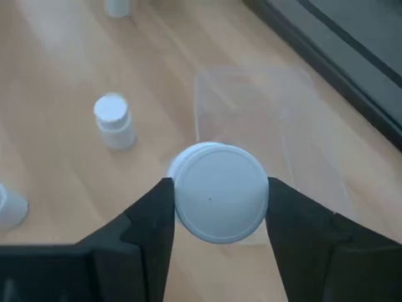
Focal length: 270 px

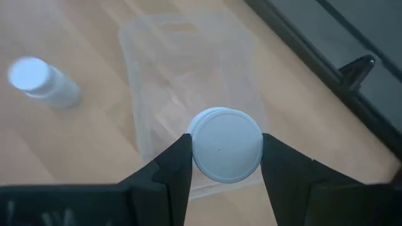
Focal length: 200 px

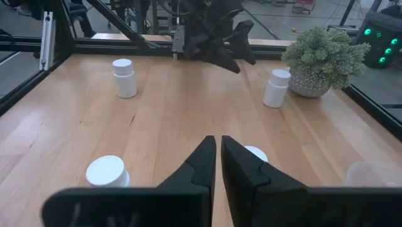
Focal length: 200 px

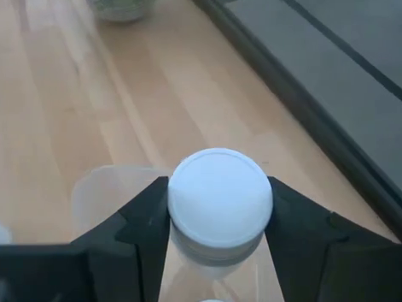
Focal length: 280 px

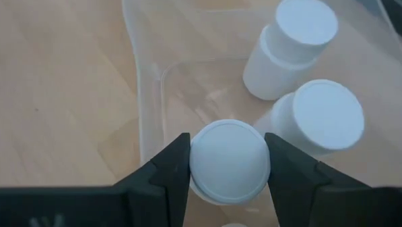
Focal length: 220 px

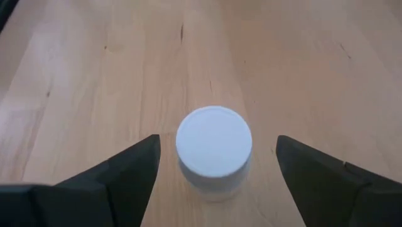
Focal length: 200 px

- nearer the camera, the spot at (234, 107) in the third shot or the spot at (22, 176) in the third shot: spot at (22, 176) in the third shot
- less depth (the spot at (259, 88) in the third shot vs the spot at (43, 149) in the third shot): spot at (43, 149) in the third shot
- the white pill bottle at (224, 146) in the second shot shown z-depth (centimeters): 10
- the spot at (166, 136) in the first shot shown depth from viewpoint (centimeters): 36
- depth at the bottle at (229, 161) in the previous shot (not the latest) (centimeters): 9
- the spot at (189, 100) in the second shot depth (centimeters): 29
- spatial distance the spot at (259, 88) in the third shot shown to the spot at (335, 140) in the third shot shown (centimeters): 19
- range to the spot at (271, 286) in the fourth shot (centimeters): 21
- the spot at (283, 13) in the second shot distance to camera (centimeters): 33
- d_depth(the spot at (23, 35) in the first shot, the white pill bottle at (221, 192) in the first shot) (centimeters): 30
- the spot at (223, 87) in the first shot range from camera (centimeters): 40
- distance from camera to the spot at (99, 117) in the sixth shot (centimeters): 18
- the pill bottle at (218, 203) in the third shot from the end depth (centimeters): 10
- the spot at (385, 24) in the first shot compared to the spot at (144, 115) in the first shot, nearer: spot at (144, 115) in the first shot
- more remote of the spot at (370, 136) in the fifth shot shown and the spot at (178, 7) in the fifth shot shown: spot at (178, 7) in the fifth shot shown
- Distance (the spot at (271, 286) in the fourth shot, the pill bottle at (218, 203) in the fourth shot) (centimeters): 15
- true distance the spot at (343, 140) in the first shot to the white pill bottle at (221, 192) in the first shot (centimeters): 36
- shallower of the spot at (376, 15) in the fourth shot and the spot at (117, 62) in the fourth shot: spot at (117, 62) in the fourth shot
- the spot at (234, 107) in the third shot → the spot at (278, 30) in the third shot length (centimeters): 390
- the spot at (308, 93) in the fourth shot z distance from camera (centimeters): 30
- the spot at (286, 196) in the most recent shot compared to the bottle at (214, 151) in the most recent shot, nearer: bottle at (214, 151) in the most recent shot
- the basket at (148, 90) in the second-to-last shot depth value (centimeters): 18
